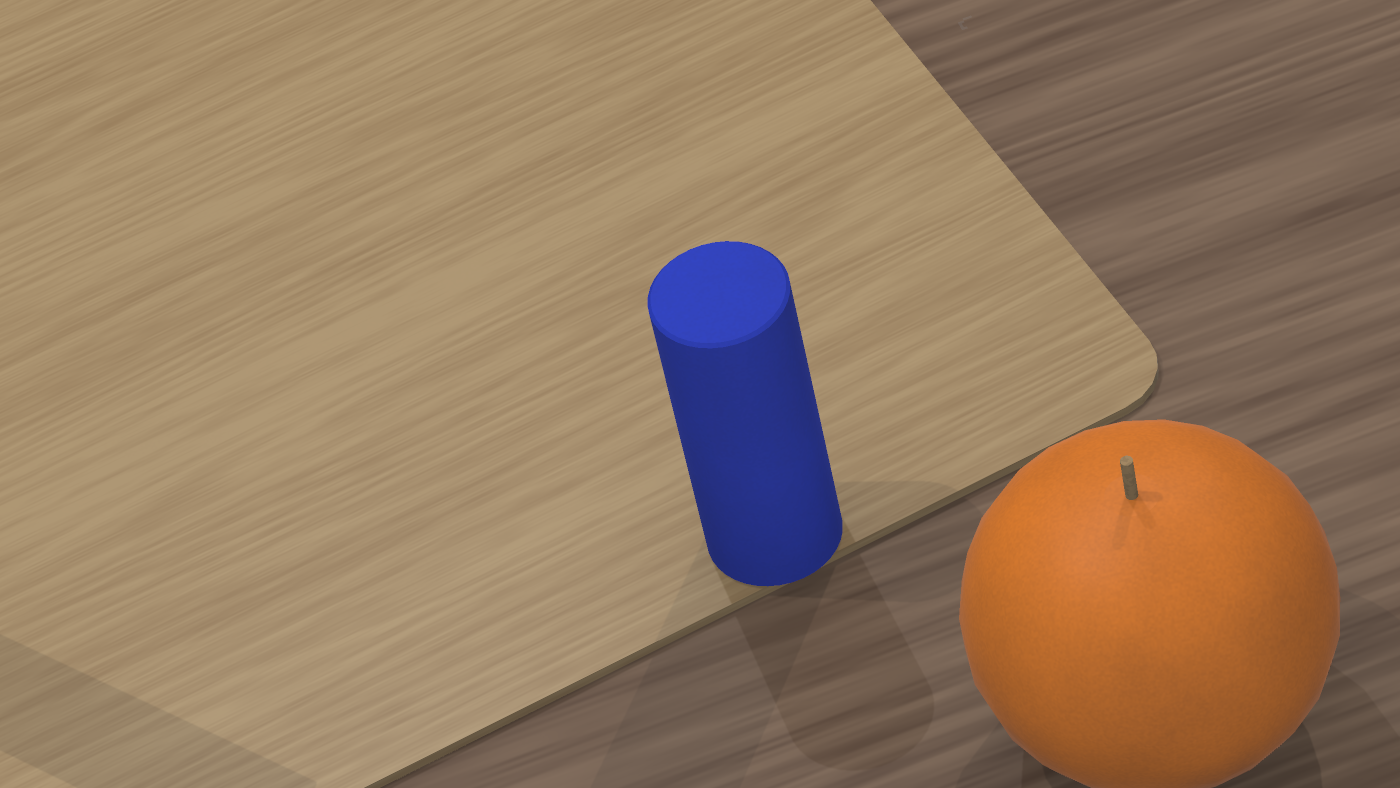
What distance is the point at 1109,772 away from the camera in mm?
1054

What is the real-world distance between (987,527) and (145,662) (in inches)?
7.66

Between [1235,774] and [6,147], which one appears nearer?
[1235,774]

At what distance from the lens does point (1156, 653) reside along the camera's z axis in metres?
1.035

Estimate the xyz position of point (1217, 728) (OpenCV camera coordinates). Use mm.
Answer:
(99, 64, 1043)

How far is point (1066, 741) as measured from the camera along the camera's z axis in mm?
1050

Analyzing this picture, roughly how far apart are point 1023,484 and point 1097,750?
54mm

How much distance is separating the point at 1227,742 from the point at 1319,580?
3.6cm

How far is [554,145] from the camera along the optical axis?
1230mm

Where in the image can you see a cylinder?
(746, 412)

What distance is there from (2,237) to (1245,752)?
339mm

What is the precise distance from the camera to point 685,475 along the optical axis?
45.57 inches

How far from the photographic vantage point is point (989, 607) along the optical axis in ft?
3.458

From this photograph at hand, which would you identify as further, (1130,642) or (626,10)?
(626,10)

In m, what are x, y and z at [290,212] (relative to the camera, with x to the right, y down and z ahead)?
(-0.092, -0.041, 1.229)

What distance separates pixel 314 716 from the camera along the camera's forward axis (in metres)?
1.130

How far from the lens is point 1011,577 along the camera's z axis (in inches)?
41.32

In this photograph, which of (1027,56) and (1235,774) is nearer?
(1235,774)
